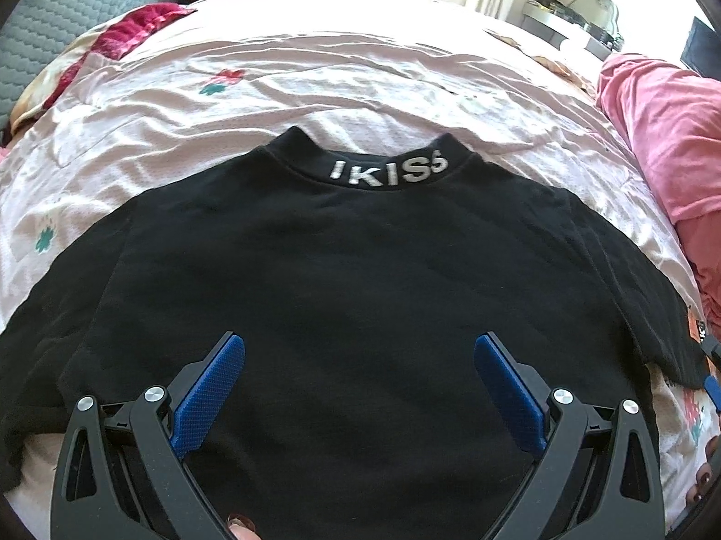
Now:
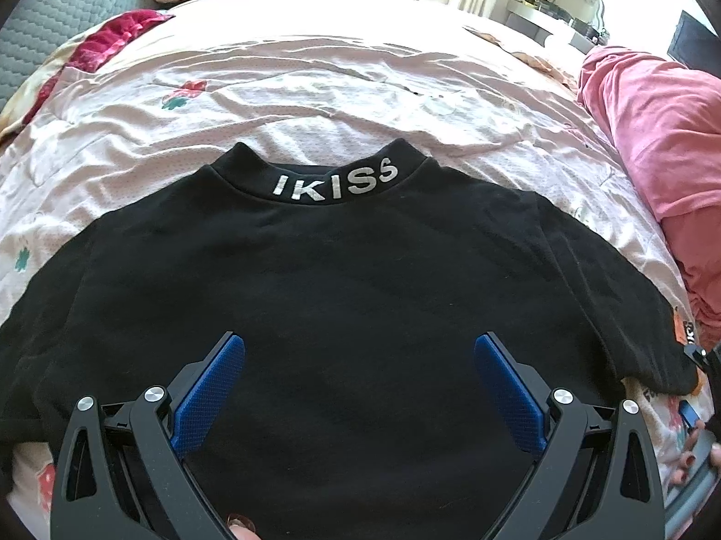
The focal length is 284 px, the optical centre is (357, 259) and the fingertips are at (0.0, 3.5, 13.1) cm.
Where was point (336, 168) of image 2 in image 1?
[390, 157]
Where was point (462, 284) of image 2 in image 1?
[509, 269]
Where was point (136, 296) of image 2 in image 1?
[183, 274]
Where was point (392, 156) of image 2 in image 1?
[441, 149]
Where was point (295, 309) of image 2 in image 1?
[357, 288]
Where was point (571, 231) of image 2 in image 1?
[599, 227]
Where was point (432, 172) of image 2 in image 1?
[477, 166]
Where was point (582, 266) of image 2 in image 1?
[610, 259]
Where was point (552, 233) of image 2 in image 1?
[583, 228]
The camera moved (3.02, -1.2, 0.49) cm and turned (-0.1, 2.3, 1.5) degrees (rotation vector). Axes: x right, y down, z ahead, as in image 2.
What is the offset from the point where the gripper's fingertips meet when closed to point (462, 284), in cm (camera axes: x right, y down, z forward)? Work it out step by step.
Same point in image 1: (509, 269)
Lens distortion: too large to triangulate
Depth: about 17.3 cm
Right of the camera: about 6.7 cm
Down from the camera: about 1.6 cm
Offset = (right, down, depth) - fingertips = (6.7, 1.6, 17.3) - (0.0, 3.5, 13.1) = (6.7, -1.9, 4.2) cm
Would the fingertips close on that exact spot? no
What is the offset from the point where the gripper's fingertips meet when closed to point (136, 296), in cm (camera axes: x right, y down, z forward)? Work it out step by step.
Same point in image 1: (183, 274)
Lens distortion: too large to triangulate
Depth: about 13.6 cm
Right of the camera: about -13.8 cm
Down from the camera: about 2.3 cm
Offset = (right, down, depth) - fingertips = (-13.8, 2.3, 13.6) - (0.0, 3.5, 13.1) = (-13.8, -1.2, 0.5) cm
Would the fingertips close on that exact spot? no
